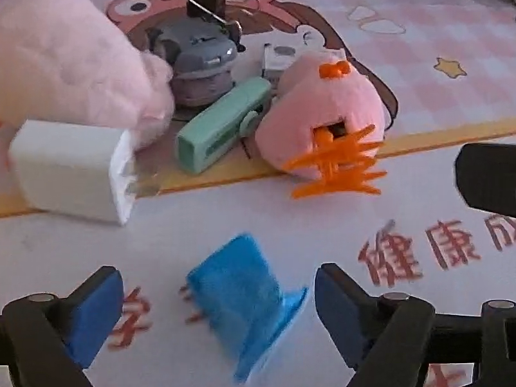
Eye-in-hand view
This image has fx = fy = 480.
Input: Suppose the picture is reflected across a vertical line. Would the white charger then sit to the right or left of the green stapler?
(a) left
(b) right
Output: (b)
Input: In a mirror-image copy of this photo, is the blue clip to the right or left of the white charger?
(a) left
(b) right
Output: (a)
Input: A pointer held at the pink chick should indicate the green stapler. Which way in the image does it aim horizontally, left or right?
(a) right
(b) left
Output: (b)
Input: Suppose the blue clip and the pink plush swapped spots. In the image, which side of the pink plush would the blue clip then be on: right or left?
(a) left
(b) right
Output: (a)
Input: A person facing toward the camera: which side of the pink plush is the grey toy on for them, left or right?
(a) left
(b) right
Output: (a)
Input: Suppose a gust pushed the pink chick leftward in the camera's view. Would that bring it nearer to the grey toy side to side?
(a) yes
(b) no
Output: (a)
